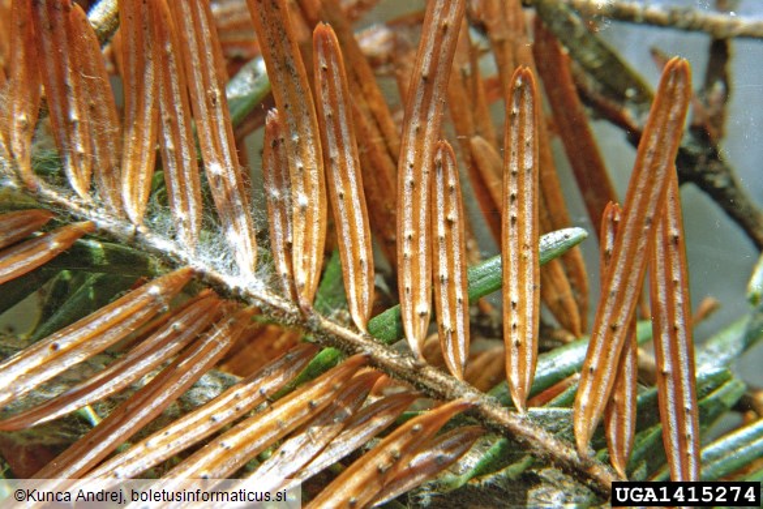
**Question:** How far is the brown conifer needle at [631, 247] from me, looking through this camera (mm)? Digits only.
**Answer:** 54

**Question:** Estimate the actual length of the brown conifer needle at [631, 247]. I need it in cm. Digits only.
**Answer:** 2.2

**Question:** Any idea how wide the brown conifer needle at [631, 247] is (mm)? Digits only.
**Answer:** 2

